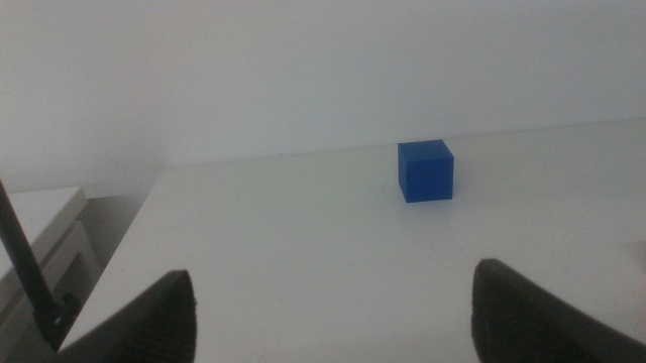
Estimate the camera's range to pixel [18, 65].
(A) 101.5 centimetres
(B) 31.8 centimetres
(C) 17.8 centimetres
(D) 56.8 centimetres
D
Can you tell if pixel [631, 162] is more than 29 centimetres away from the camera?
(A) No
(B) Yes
B
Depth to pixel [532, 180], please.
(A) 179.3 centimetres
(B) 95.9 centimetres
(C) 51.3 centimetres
C
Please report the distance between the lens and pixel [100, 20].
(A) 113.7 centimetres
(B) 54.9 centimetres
B
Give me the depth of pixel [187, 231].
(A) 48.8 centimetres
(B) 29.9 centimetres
A
